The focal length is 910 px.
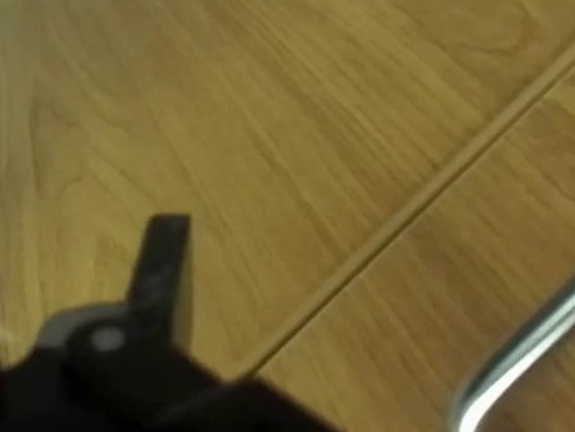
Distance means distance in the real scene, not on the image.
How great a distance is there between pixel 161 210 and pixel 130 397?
221 millimetres

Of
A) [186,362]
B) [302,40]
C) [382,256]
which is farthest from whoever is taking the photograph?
[302,40]

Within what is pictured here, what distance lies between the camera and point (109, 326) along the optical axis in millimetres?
118

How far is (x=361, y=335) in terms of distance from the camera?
0.775ft

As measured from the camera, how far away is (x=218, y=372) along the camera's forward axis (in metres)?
0.26

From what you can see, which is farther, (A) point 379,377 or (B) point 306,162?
(B) point 306,162

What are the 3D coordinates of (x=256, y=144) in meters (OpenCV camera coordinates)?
(-0.011, -0.025, 0.311)

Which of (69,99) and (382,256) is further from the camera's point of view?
(69,99)

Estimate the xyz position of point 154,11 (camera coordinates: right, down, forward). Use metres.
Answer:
(-0.064, -0.097, 0.426)

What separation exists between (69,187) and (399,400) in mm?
205

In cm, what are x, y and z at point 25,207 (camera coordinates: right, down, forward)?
(-11.3, -0.4, 39.3)

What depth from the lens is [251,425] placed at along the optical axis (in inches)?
3.72

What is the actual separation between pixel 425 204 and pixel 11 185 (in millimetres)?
234

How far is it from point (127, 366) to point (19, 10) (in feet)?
1.62

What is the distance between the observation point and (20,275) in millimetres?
364

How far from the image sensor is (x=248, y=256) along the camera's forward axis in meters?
0.28

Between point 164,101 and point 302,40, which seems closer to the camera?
point 302,40

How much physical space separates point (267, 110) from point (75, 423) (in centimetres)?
21.3

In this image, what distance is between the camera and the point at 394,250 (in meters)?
0.24

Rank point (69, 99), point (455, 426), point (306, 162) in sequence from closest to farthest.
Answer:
point (455, 426) < point (306, 162) < point (69, 99)

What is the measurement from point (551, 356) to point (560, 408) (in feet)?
0.04

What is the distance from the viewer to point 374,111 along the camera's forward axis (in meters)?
0.28

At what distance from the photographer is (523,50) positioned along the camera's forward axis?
0.838ft
